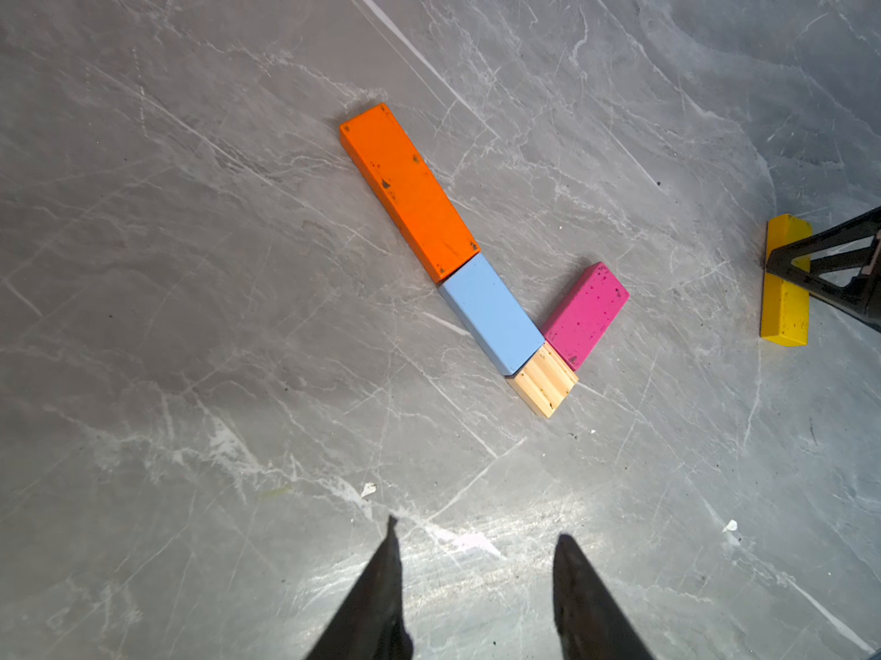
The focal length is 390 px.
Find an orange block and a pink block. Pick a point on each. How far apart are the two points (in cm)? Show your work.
Orange block: at (410, 190), depth: about 20.3 cm
Pink block: at (585, 313), depth: about 23.0 cm
Difference in the image plane: about 11.5 cm
Depth difference = 23.0 - 20.3 = 2.7 cm
Distance = sqrt(difference in the image plane^2 + depth difference^2) = sqrt(11.5^2 + 2.7^2) = 11.8 cm
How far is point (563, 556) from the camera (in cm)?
8.7
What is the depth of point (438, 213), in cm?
20.7
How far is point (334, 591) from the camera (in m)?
0.189
